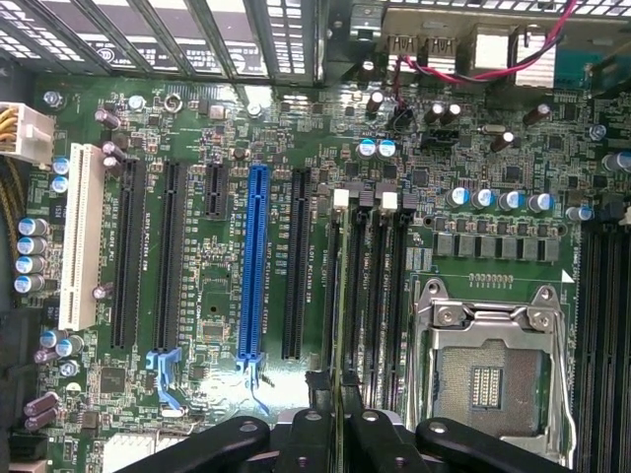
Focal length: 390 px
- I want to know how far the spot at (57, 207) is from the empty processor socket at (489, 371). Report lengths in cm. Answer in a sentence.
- Measured point to point, the spot at (57, 207) and the empty processor socket at (489, 371) are 22.5 centimetres apart.
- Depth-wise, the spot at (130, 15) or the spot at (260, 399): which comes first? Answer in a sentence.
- Looking at the spot at (130, 15) and the spot at (260, 399), the camera sits closer to the spot at (130, 15).
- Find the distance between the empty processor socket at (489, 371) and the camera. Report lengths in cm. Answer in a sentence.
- The empty processor socket at (489, 371) sits 18.6 centimetres from the camera.
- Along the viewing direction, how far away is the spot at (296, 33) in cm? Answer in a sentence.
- The spot at (296, 33) appears at a camera distance of 14.4 centimetres.
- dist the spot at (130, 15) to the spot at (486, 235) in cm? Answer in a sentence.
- The Euclidean distance from the spot at (130, 15) to the spot at (486, 235) measures 17.8 centimetres.
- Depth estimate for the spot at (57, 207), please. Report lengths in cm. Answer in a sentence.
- The spot at (57, 207) is at a depth of 18.8 centimetres.
